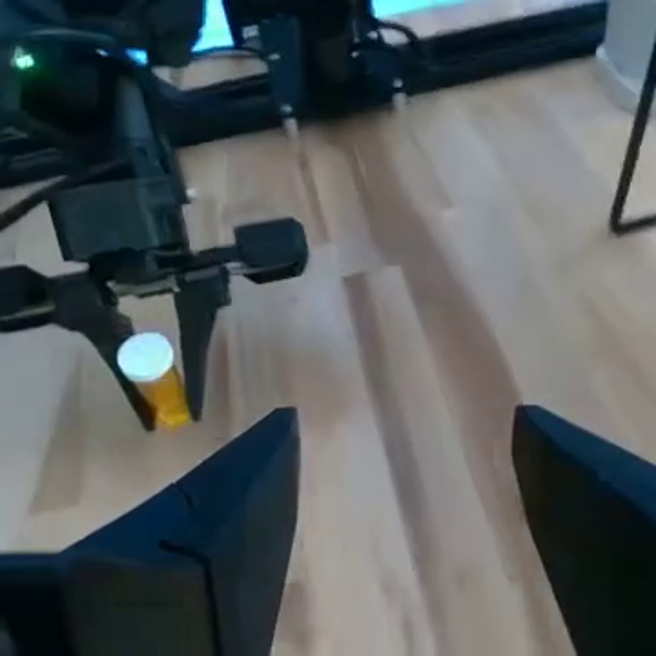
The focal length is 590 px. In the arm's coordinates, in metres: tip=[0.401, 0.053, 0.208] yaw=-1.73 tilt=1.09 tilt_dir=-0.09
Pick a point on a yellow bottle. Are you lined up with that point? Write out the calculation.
Yellow bottle: at (148, 367)
Where the gripper would land, going straight down: below the image
Error right in the image ≈ -0.135 m
Error up in the image ≈ 0.123 m
Image right, in the arm's axes = (cos(yaw), sin(yaw)) = (cos(-1.73), sin(-1.73)) = (-0.159, -0.987)
Image up, in the arm's axes = (-sin(yaw), cos(yaw)) = (0.987, -0.159)
Move = error right × image right + error up × image up = -0.135 × (-0.159, -0.987) + 0.123 × (0.987, -0.159) = (0.143, 0.114) m
Target = tip + move = (0.401, 0.053) + (0.143, 0.114) = (0.544, 0.167) m
Distance to move = √(0.143² + 0.114²) = 0.183 m
Lined up (within 0.02 m)? 0.183 ≥ 0.02, so no
